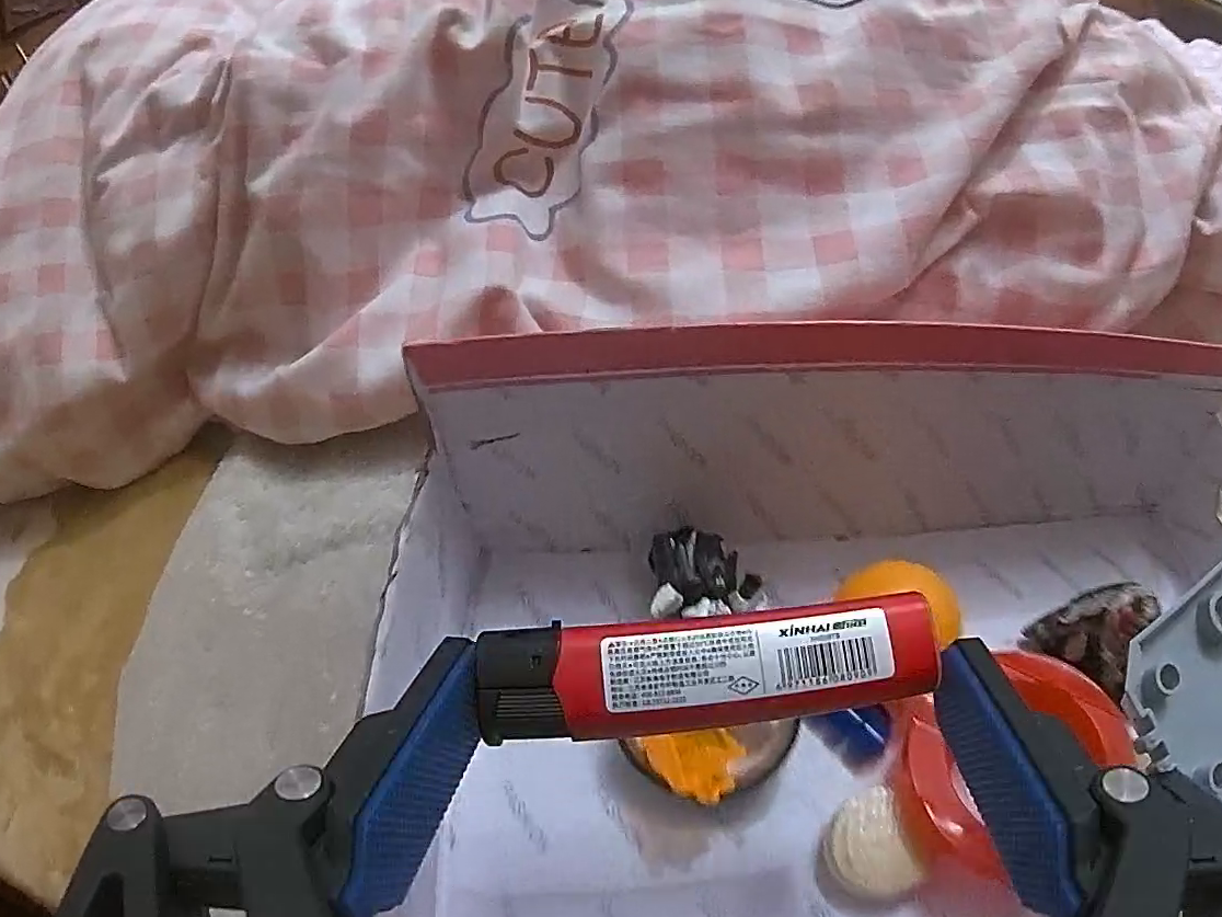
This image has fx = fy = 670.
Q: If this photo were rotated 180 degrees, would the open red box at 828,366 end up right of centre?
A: no
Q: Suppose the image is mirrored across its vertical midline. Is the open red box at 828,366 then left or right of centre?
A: left
